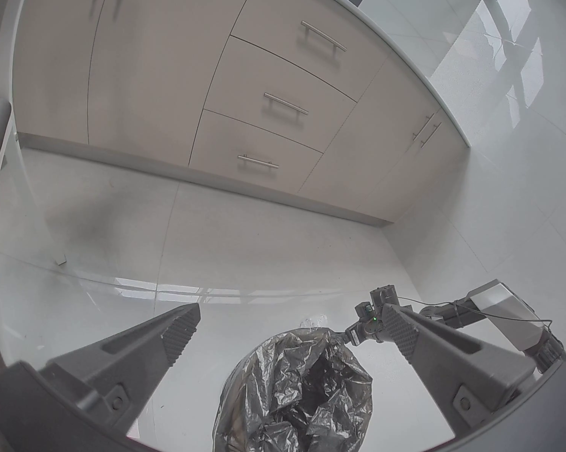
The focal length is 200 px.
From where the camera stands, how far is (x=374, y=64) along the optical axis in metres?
0.459

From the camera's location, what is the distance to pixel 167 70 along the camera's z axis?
0.384 m

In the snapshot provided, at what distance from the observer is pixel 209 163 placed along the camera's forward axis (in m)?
0.646

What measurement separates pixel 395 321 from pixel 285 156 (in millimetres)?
681

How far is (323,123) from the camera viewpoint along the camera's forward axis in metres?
0.607

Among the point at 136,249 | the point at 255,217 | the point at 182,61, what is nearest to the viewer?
the point at 182,61

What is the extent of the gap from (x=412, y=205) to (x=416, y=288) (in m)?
0.525

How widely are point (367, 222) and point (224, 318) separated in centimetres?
106.4

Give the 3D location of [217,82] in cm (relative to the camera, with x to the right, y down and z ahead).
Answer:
(-18.8, -39.7, 44.8)

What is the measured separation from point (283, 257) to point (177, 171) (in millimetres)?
531

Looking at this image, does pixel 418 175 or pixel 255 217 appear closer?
pixel 255 217

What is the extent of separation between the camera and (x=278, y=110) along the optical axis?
547 millimetres

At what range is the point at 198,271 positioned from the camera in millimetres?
543

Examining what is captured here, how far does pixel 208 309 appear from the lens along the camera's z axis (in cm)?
48.9

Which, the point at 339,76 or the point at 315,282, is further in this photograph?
the point at 315,282

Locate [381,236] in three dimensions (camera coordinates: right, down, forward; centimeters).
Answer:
(67.5, 7.5, 124.7)

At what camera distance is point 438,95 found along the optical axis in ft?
1.755

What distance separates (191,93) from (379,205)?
102.8cm

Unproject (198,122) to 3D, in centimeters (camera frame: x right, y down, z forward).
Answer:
(-26.2, -31.6, 52.6)

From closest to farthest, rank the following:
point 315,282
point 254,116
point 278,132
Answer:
point 254,116, point 278,132, point 315,282

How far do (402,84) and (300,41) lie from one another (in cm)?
40.1

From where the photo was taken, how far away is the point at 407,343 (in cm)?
6.3

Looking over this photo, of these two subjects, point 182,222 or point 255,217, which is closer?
point 182,222
